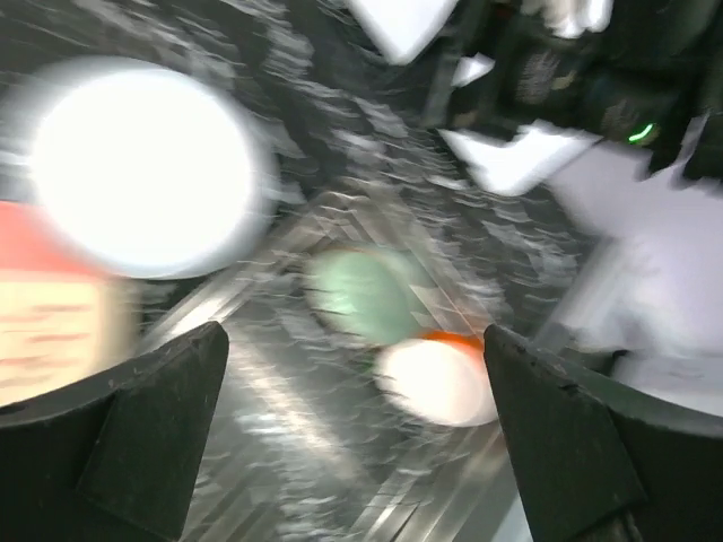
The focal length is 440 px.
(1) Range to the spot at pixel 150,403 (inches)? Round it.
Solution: about 4 in
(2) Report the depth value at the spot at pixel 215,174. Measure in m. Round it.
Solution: about 0.44 m
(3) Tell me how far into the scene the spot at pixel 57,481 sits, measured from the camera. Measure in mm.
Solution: about 65 mm
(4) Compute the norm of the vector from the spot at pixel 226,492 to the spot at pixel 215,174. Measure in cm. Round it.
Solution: about 32 cm
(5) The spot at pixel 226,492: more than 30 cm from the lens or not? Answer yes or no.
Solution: yes
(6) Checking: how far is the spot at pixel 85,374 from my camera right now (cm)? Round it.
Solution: about 39 cm
